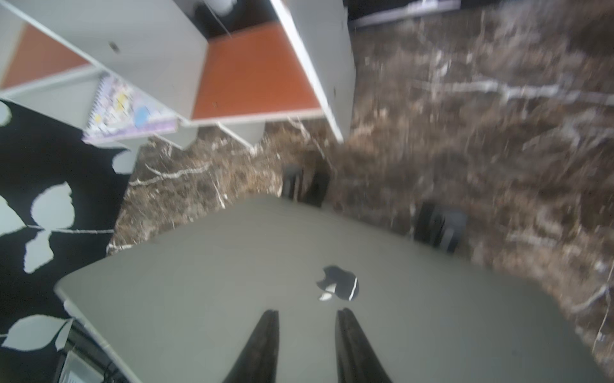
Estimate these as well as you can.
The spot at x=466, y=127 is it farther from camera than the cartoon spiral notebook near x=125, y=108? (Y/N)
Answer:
N
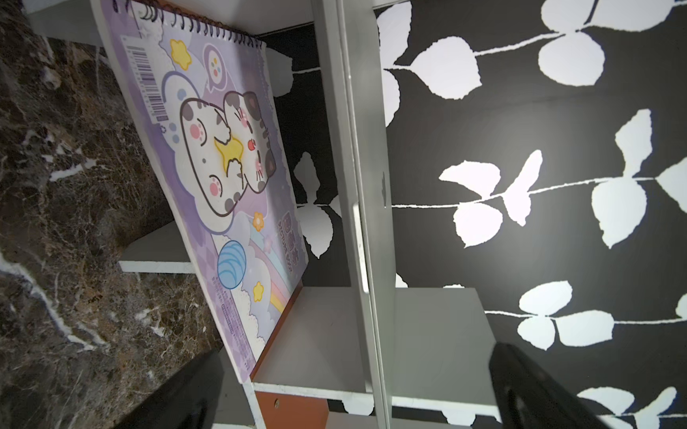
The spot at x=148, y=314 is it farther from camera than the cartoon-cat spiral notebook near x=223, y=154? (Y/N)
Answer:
Y
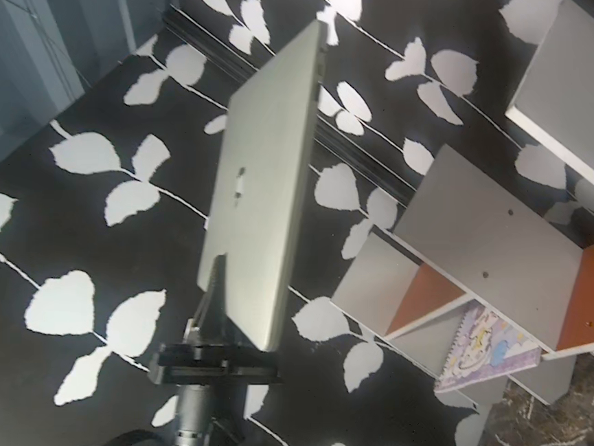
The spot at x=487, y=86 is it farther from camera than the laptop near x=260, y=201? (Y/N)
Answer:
Y
